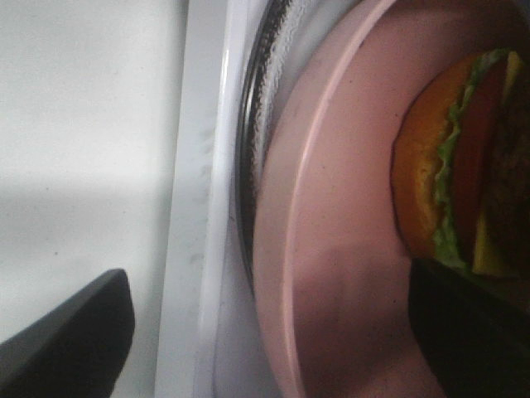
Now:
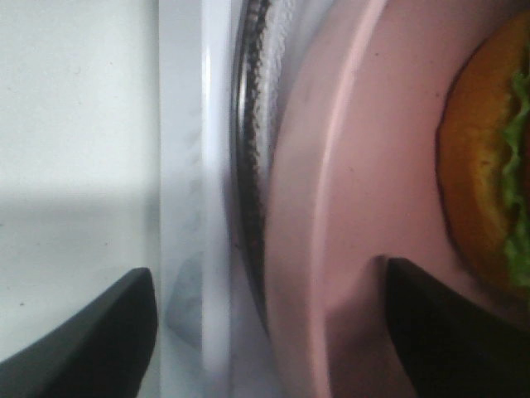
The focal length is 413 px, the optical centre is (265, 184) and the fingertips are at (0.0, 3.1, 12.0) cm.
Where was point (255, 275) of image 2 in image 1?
[245, 239]
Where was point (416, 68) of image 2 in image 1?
[381, 93]
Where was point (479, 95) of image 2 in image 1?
[425, 120]
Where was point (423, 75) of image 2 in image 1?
[383, 100]
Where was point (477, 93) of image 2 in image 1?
[424, 118]
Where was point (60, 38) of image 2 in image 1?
[104, 45]
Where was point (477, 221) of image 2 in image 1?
[416, 215]
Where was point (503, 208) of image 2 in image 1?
[433, 205]
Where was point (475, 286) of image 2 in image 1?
[413, 267]
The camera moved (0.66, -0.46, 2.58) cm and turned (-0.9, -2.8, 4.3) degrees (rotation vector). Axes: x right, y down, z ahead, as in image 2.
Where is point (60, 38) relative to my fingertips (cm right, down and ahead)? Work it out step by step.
Same point in image 1: (104, 45)
Lens distortion: small
With the camera's turn undone = (104, 45) rotated by (0.9, 2.8, -4.3) degrees = (116, 52)
Shift in x = 116 − 60 = 56 px
Pixels from centre = 116 − 265 = -149 px
Depth = (focal length × move right − pixels from centre × move ahead) ÷ shift = (413 × 0.66 − (-149) × 2.58) ÷ 56 = (272.58 − (-384.42)) ÷ 56 = 657 ÷ 56 = 11.7 cm
Right of the camera = (x − centre x) × depth ÷ focal length = (60 − 265) × 11.7 ÷ 413 = -5.8 cm
Down from the camera = (y − centre y) × depth ÷ focal length = (38 − 184) × 11.7 ÷ 413 = -4.1 cm
Offset = (right, down, depth) − fingertips = (-5.8, -4.1, 11.7) − (0.0, 3.1, 12.0) = (-5.8, -7.2, -0.3) cm
Would closing now pinch that exact spot? no
